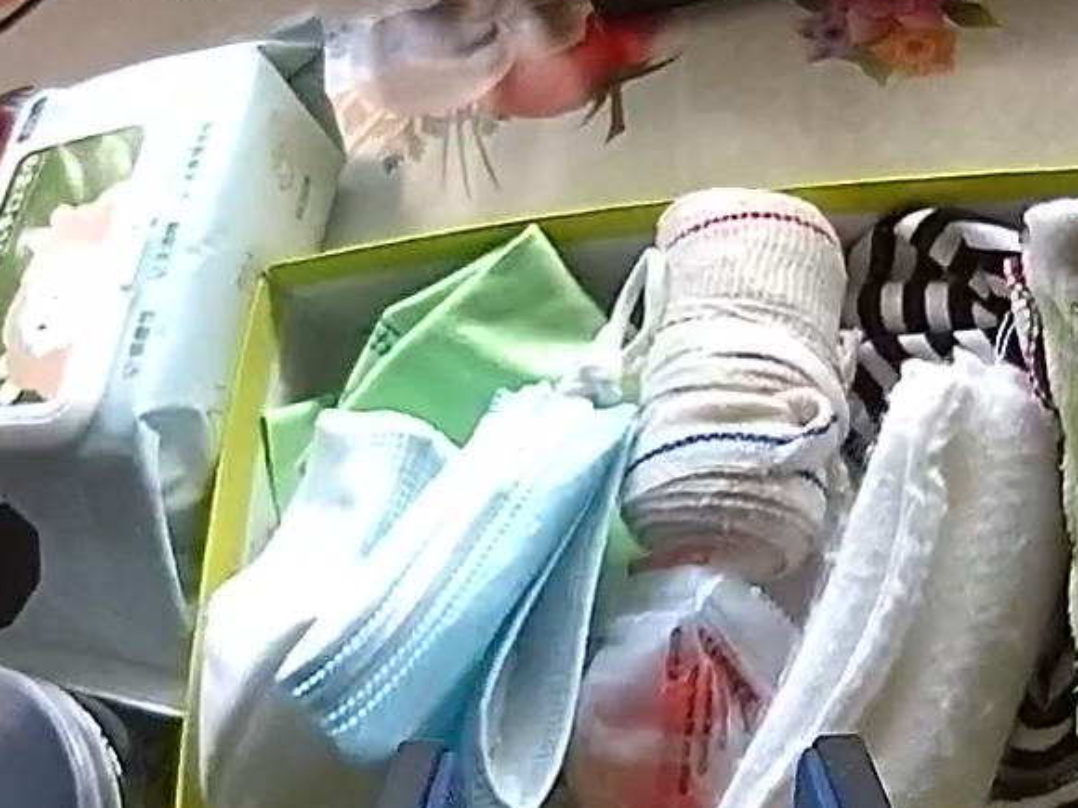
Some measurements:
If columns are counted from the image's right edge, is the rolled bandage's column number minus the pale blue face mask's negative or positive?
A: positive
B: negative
B
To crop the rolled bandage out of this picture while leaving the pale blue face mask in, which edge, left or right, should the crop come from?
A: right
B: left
A
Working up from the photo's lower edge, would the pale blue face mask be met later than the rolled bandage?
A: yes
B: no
B
